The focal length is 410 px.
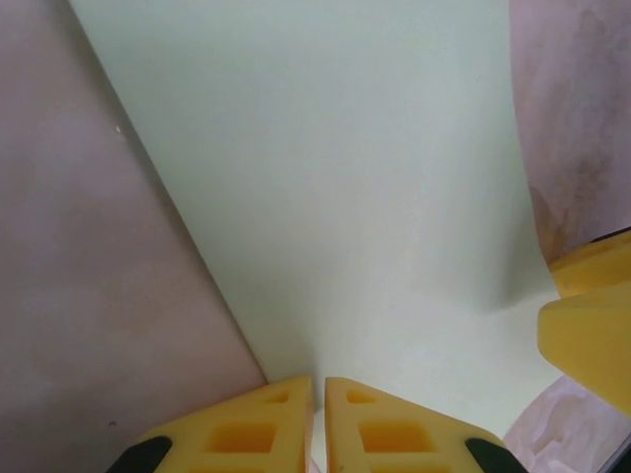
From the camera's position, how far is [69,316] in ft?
0.204

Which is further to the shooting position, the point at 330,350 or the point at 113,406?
the point at 330,350

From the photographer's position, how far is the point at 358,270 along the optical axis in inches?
3.74

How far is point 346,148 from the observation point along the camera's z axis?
0.086 m

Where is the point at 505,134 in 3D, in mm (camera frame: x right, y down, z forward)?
(54, -29, 118)

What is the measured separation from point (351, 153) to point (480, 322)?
0.078 m

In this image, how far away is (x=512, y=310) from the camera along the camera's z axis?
141 mm

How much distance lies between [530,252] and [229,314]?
10.9 cm

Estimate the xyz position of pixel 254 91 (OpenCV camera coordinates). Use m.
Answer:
(-0.011, -0.025, 0.072)

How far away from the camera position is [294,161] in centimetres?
7.9

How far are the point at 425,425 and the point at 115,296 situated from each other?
0.055 meters

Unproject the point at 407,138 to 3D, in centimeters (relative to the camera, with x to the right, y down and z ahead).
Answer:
(2.1, -2.2, 9.5)

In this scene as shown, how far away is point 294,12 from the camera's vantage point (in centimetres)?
7.3

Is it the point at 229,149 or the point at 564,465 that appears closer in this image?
the point at 229,149

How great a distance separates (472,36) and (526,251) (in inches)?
2.91

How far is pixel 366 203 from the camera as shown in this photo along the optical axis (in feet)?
0.303

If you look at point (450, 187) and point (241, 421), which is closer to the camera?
point (241, 421)

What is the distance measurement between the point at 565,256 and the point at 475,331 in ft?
0.150

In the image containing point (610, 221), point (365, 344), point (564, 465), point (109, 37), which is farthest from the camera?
point (564, 465)

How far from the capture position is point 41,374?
0.201 feet

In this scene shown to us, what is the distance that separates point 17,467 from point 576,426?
239 mm

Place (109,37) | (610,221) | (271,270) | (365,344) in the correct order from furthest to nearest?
(610,221), (365,344), (271,270), (109,37)

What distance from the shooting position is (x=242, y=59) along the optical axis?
6.9 cm
